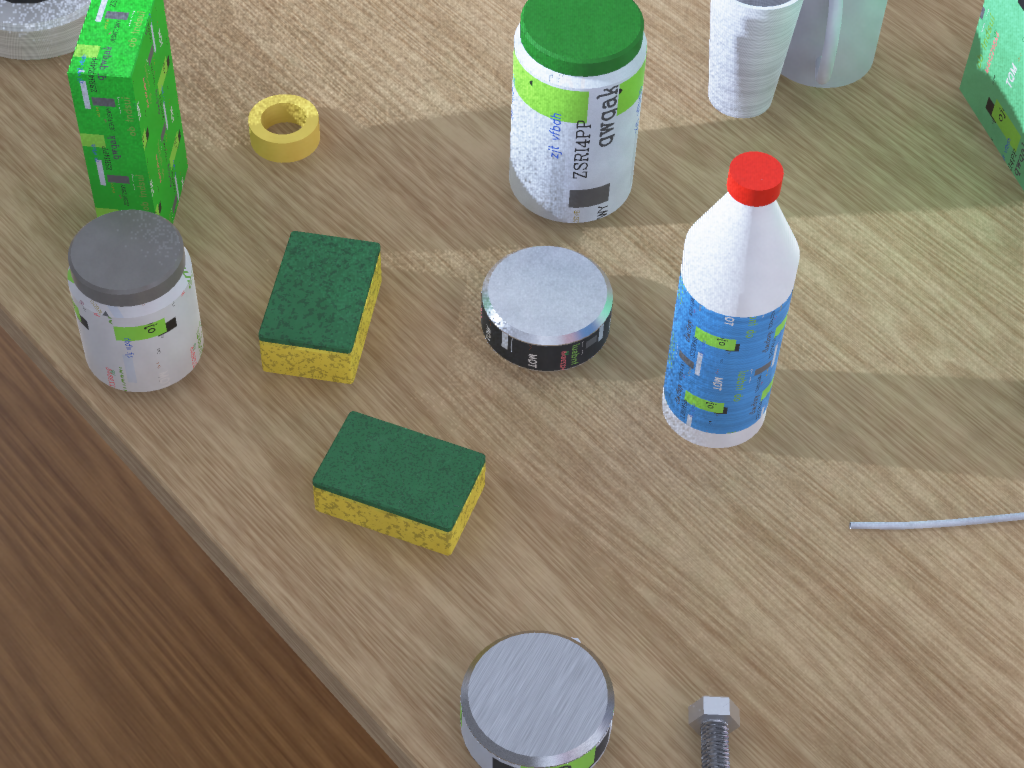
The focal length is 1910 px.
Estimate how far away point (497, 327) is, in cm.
121.6
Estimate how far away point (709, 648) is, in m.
1.11
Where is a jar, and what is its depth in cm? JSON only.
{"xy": [576, 106], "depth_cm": 122.1}
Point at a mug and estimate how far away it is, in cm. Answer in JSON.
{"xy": [834, 42], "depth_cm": 132.8}
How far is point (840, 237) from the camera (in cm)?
131.4
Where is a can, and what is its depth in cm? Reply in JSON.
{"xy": [546, 308], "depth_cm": 122.1}
